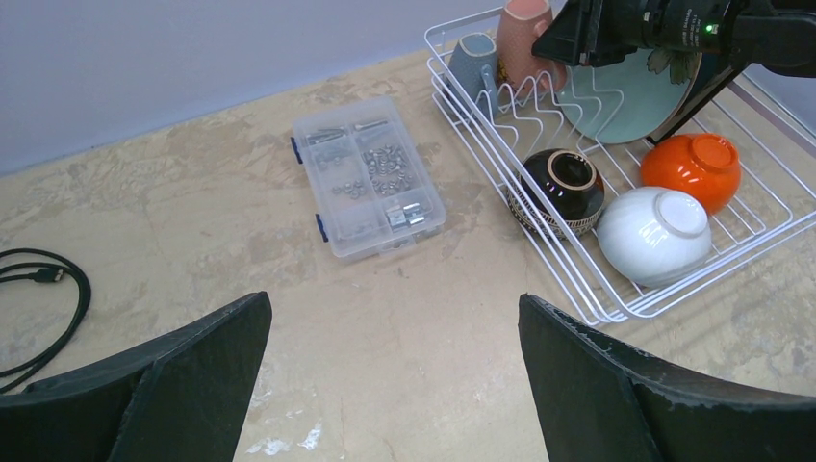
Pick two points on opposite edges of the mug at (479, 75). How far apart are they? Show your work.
Physical span ≈ 4.9 cm
Opposite edges: (454, 76), (495, 75)
Span in the image = √((495 - 454)² + (76 - 75)²) = 41 px
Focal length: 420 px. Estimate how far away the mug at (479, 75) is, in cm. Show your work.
Distance from the camera = focal length · physical span / span in the image = 420 · 4.9 / 41 = 50.2 cm
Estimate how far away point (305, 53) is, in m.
0.595
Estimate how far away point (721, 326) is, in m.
0.463
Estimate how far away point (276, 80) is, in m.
0.605
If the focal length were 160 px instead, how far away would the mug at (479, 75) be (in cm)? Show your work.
Distance from the camera = focal length · physical span / span in the image = 160 · 4.9 / 41 = 19.1 cm
